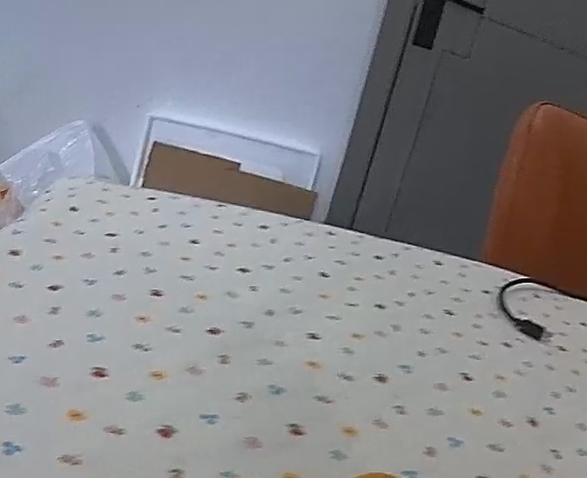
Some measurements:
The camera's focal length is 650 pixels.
How far back from the lens is pixel [459, 210]?

~1.75 metres

what depth is pixel [0, 23] at

~1.61 metres

From the camera, how far is pixel [255, 30]?

~1.63 metres

How far off is pixel [173, 133] from whoever took this picture?

~1.69 metres

Camera distance of pixel [255, 118]?

~1.71 metres

What is the distance between pixel [299, 152] and pixel [255, 30], measured point to point?

~0.34 metres

Depth of pixel [299, 152] from the viewer?

~1.71 metres

So how far is pixel [255, 118] from pixel [173, 133]?

~0.22 metres

